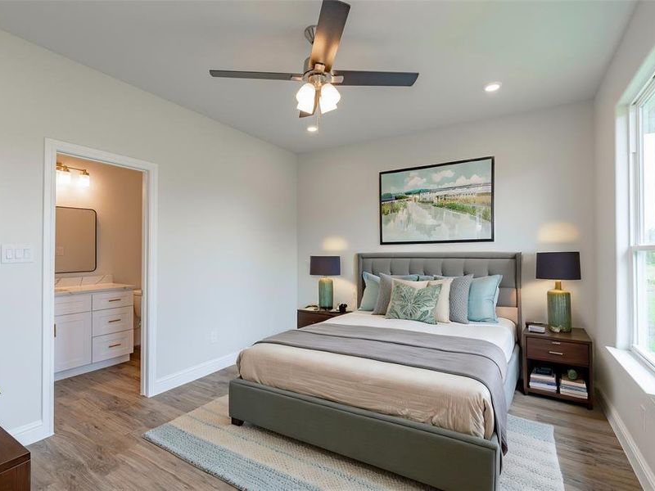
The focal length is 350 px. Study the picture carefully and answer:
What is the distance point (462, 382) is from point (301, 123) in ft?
10.2

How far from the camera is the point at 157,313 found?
3240 millimetres

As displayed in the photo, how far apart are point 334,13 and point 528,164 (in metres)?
2.85

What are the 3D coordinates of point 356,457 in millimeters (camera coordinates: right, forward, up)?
(171, 2122, -1269)

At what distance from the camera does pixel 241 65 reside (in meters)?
2.73

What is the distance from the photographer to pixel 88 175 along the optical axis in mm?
4347

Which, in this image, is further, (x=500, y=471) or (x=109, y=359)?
(x=109, y=359)

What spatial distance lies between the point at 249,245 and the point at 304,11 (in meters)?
2.79

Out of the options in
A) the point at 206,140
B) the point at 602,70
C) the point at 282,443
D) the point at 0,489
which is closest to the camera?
the point at 0,489

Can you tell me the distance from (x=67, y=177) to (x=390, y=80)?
13.7 ft

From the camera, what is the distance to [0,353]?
7.35 feet

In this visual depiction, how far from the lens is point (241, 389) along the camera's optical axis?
256cm

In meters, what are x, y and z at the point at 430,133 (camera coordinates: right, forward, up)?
(1.21, 4.21, 1.32)

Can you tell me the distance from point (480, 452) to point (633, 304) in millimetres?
1683

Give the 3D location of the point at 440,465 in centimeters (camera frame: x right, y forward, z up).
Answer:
(59, 187, -115)

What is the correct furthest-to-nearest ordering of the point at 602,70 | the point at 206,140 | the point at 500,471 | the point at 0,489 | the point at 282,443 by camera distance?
the point at 206,140 > the point at 602,70 > the point at 282,443 > the point at 500,471 > the point at 0,489

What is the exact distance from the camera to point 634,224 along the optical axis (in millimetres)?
2528

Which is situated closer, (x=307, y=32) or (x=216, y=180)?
(x=307, y=32)

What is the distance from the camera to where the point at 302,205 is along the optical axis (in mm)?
5181

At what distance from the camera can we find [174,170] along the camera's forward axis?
3.43 meters

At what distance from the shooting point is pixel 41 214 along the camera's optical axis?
2451 mm

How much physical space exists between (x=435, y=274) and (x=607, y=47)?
7.84ft
